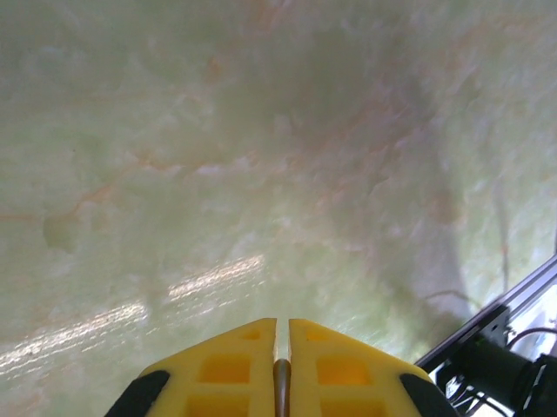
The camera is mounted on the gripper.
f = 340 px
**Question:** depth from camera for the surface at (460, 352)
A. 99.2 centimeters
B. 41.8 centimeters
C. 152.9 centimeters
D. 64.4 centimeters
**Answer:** B. 41.8 centimeters

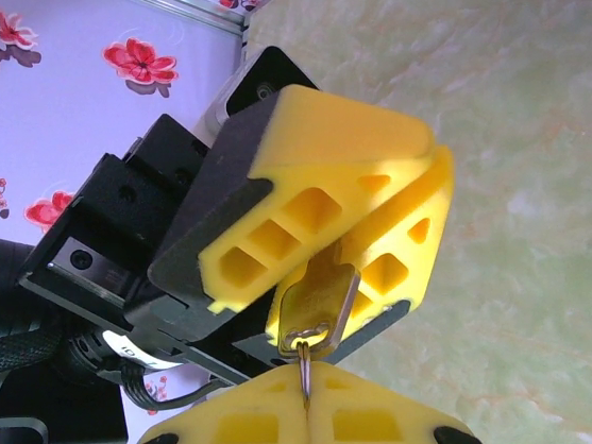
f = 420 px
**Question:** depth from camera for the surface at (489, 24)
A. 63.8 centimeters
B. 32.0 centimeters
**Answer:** B. 32.0 centimeters

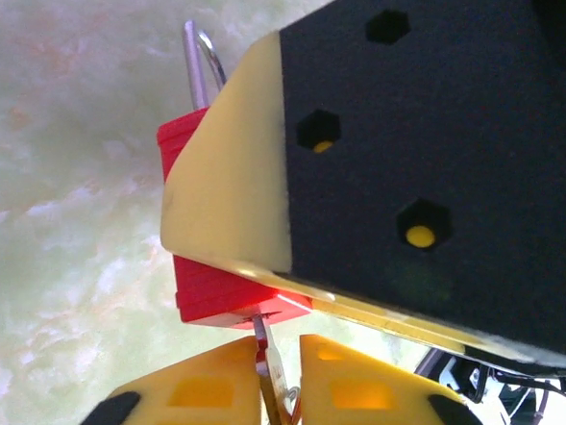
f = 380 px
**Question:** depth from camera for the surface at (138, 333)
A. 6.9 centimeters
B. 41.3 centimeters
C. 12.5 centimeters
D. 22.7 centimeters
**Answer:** D. 22.7 centimeters

